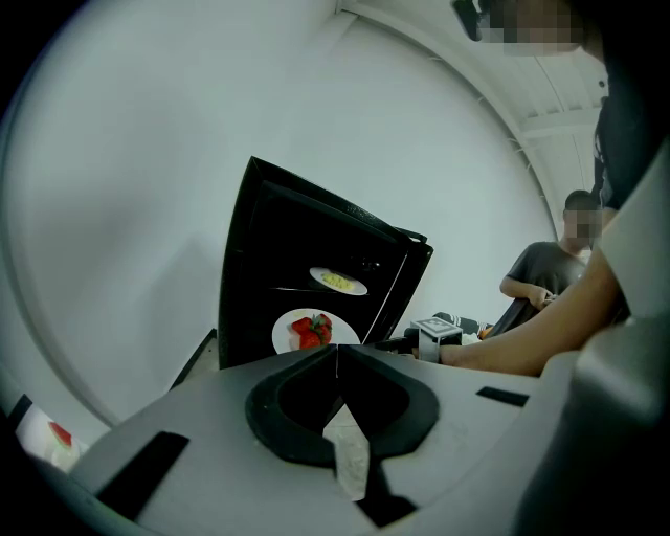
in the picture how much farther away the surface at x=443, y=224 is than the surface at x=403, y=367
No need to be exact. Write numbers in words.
ninety-nine centimetres
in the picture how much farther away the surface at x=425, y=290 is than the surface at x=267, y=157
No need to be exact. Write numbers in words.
fifty-three centimetres
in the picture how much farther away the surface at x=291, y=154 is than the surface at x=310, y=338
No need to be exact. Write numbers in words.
fifty-one centimetres
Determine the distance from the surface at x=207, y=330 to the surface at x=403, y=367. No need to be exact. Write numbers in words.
one hundred sixteen centimetres
